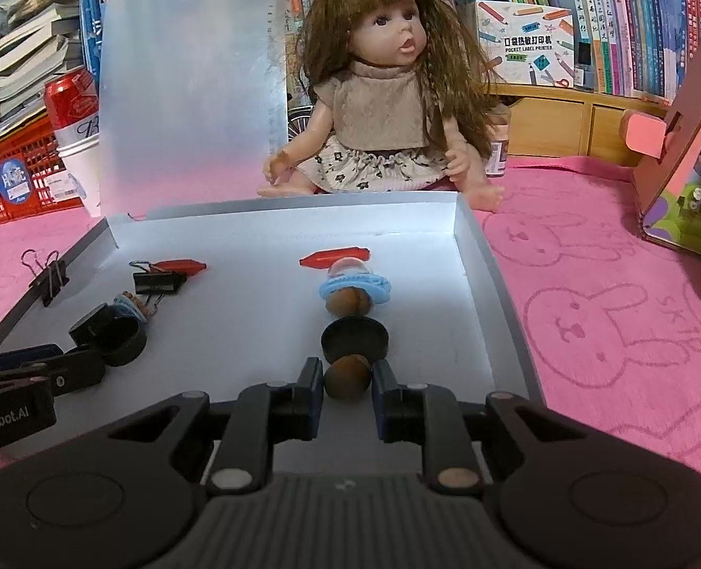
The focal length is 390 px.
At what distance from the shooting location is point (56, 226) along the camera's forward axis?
39.4cm

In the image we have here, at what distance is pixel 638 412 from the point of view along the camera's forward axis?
141mm

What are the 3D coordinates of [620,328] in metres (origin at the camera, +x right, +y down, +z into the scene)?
(0.158, 0.027, 0.186)

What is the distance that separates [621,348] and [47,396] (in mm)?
288

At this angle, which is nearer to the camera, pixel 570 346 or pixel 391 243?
pixel 570 346

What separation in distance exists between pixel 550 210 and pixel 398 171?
0.145 m

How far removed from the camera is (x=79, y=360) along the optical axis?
16.7 centimetres

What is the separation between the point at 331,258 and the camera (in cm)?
25.1

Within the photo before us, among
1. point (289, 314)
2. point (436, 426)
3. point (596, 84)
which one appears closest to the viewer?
point (436, 426)

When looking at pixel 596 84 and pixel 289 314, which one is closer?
pixel 289 314

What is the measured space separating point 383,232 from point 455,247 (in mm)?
53

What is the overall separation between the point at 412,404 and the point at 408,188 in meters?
0.272

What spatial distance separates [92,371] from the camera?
175 millimetres

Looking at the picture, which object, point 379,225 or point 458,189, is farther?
point 458,189

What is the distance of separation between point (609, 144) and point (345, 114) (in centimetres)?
31.3

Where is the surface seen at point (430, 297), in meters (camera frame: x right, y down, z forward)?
(0.046, 0.007, 0.222)

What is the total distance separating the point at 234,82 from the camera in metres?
0.345

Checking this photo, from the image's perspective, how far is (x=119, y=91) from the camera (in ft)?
1.110

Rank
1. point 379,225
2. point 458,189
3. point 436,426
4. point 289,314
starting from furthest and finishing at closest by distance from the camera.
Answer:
point 458,189, point 379,225, point 289,314, point 436,426

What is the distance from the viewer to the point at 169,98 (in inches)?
13.66

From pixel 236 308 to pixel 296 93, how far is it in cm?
24.9

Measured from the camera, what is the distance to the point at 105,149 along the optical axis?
0.350 meters

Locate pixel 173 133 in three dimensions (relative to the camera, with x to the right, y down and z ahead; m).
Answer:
(-0.187, -0.158, 0.355)
